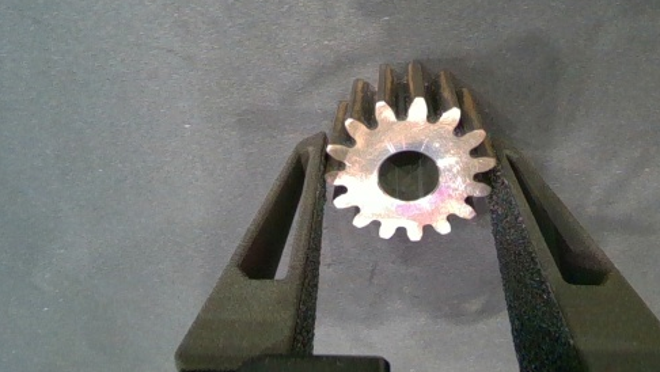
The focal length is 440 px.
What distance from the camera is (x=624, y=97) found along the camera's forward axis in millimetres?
113

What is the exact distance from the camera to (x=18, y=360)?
22.4cm

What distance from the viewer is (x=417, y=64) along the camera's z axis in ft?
0.373

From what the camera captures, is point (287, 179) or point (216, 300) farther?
point (287, 179)

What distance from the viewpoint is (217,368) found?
67 mm

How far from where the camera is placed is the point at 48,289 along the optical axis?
0.190 m

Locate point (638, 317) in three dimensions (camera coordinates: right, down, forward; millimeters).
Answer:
(50, 21, 68)

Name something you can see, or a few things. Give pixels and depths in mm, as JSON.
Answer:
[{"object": "smaller gear", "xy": [409, 173], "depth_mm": 118}]

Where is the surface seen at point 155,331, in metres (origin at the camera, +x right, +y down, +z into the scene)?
(-0.074, 0.062, 0.199)

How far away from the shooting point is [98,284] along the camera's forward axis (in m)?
0.184

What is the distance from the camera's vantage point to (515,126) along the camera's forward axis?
4.83 inches

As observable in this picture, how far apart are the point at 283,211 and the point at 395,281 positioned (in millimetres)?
78

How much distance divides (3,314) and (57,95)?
12.2 cm

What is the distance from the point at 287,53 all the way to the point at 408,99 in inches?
1.43

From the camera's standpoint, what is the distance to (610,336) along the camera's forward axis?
2.59 inches

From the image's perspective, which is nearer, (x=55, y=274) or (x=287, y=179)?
(x=287, y=179)
